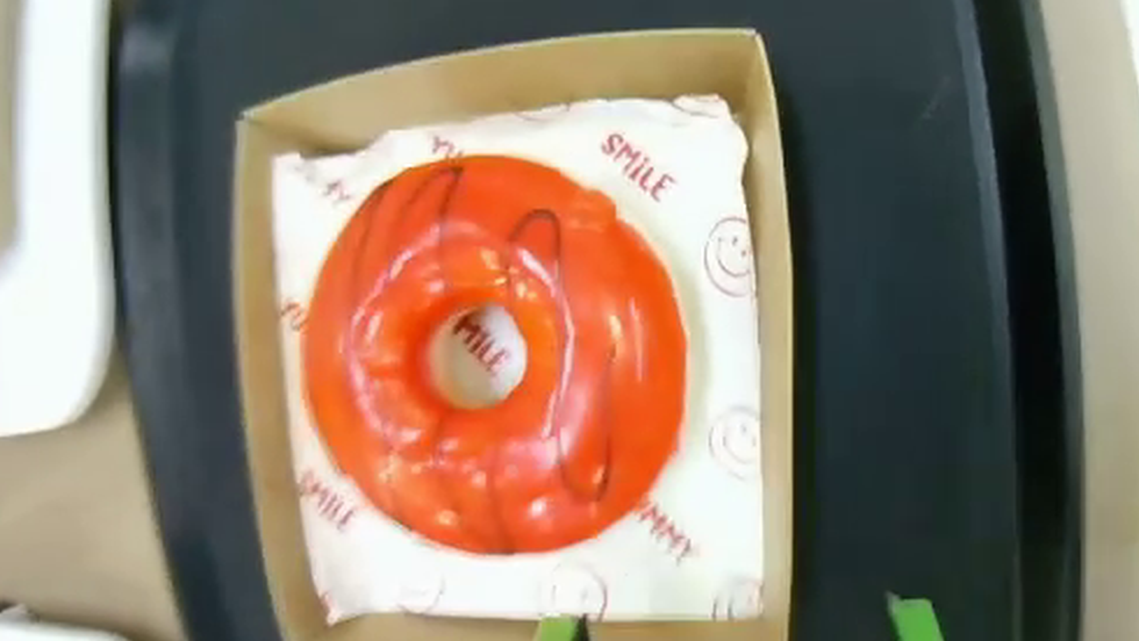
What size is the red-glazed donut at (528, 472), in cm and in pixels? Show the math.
Physical span ~ 8.9 cm
Edges: (495, 156), (495, 551)
Apparent span = 551 - 156 = 395 px
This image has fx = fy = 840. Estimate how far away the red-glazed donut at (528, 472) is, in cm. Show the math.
Depth = focal length * physical span / apparent span = 840 * 8.9 / 395 = 18.9 cm
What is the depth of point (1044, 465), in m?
0.192
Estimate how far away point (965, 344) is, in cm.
19.5
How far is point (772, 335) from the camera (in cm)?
19.2
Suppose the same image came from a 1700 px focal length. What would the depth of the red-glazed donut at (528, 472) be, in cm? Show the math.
Depth = focal length * physical span / apparent span = 1700 * 8.9 / 395 = 38.3 cm
